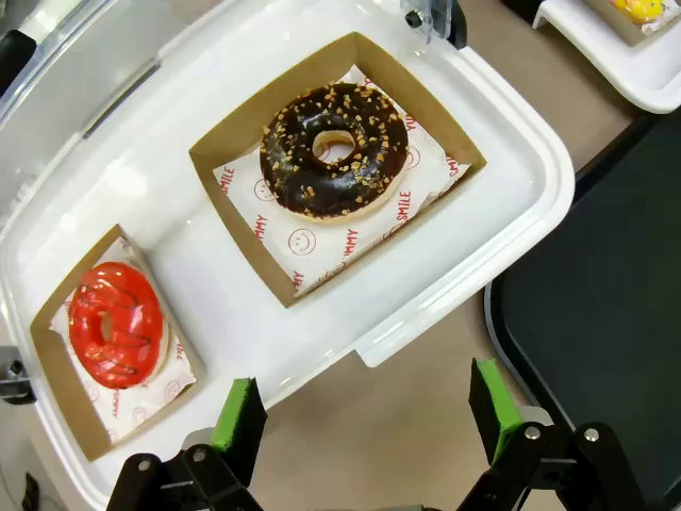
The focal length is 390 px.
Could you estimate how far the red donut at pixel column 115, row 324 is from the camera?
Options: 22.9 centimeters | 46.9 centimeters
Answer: 22.9 centimeters
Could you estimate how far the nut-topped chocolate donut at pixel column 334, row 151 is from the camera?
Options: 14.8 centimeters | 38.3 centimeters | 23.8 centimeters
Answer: 23.8 centimeters
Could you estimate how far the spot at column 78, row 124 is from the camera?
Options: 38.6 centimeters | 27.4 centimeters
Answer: 27.4 centimeters
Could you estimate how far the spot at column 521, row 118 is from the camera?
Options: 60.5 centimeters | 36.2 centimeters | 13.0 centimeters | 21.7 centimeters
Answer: 21.7 centimeters
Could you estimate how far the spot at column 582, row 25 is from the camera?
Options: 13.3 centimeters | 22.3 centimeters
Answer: 22.3 centimeters
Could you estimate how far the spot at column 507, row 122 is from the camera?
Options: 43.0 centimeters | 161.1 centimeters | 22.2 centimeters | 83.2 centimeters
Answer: 22.2 centimeters
